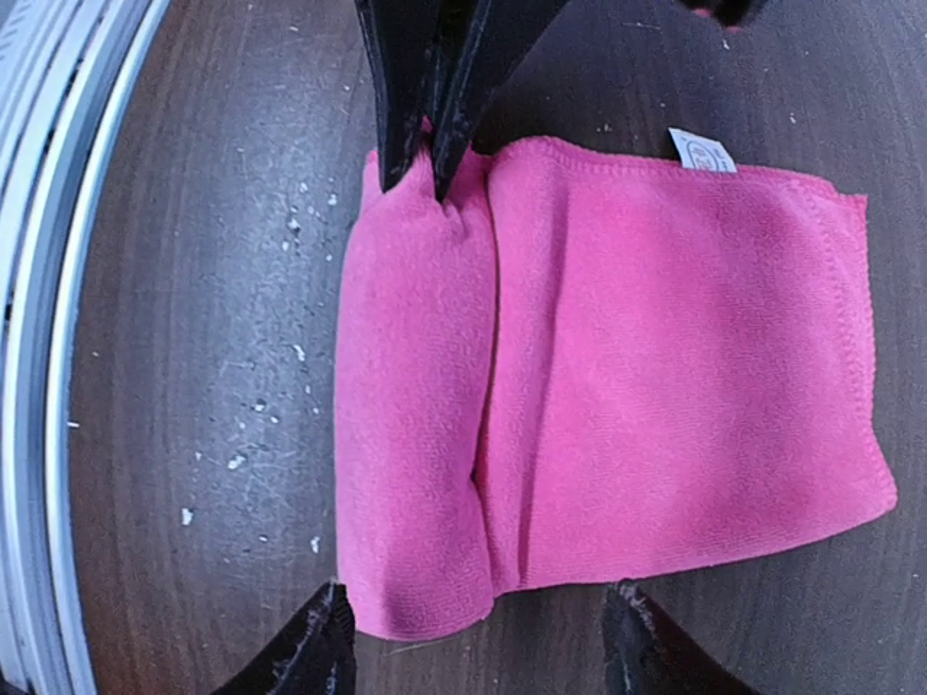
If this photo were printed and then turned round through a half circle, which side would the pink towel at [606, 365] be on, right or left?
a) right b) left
b)

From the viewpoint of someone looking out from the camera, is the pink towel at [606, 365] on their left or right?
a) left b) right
b)

